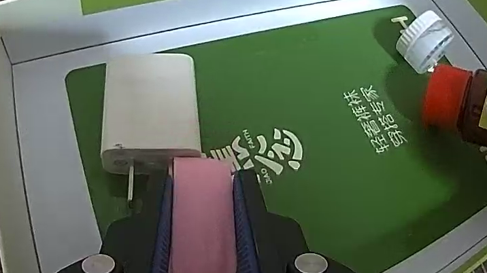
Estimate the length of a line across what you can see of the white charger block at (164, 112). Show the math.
Real size ≈ 3.2 cm
Endpoints: (103, 115), (198, 111)
Size in pixels = √((198 - 103)² + (115 - 111)²) = 95 px
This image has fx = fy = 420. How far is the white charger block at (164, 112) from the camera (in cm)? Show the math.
Depth = focal length × real size / size in pixels = 420 × 3.2 / 95 = 14.1 cm
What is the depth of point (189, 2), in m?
0.178
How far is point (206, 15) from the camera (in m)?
0.186
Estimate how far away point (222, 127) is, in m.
0.158
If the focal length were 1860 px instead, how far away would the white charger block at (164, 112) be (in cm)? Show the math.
Depth = focal length × real size / size in pixels = 1860 × 3.2 / 95 = 62.7 cm
